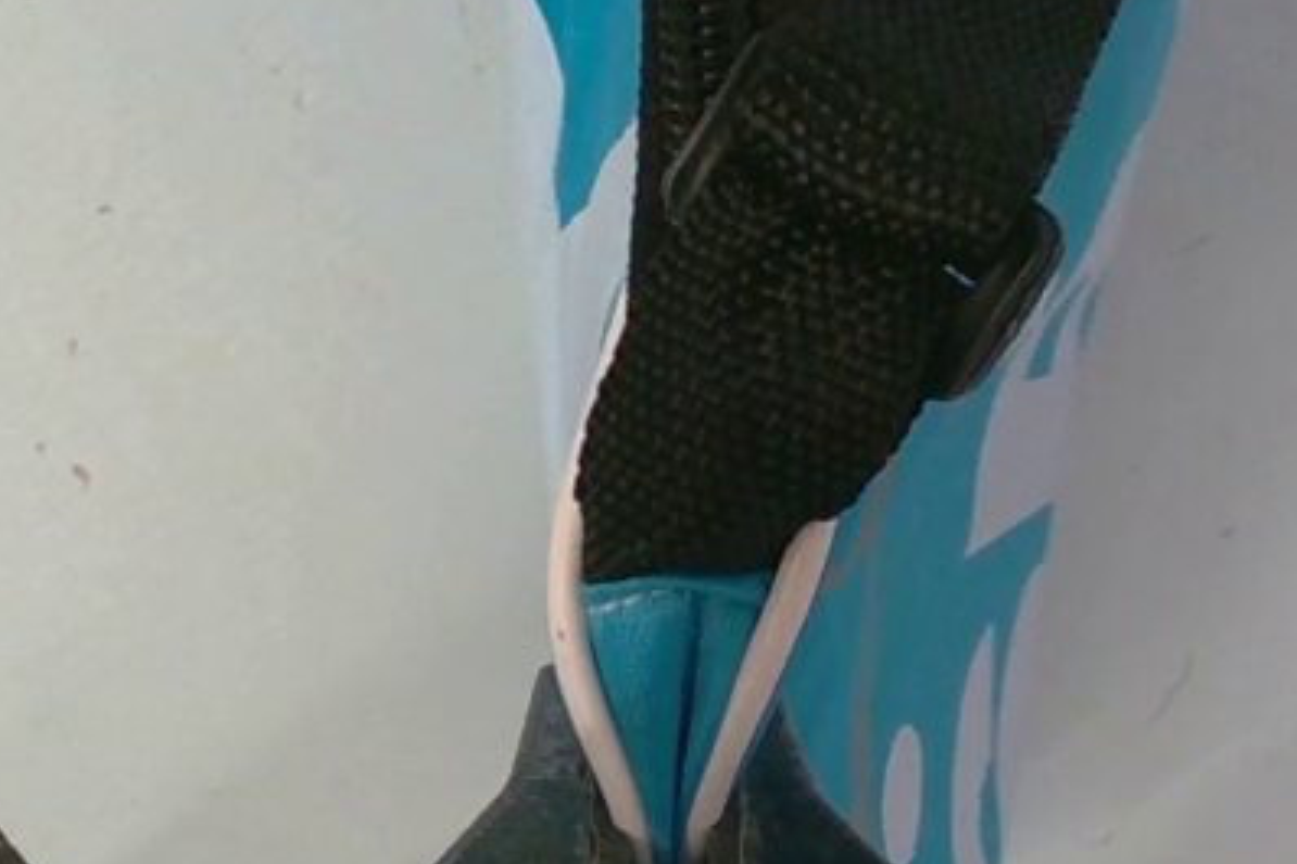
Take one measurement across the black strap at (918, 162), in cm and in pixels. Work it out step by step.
True span ≈ 2.6 cm
Edge pixels: (744, 58), (1057, 246)
Span in the image = √((1057 − 744)² + (246 − 58)²) = 365 px
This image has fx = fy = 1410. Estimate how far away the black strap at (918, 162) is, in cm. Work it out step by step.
Distance from the camera = focal length × true span / span in the image = 1410 × 2.6 / 365 = 10.0 cm
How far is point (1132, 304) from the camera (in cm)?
32.5
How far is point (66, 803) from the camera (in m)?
0.288
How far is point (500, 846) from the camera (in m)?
0.096
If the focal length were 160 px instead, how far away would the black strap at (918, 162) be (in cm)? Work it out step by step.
Distance from the camera = focal length × true span / span in the image = 160 × 2.6 / 365 = 1.1 cm
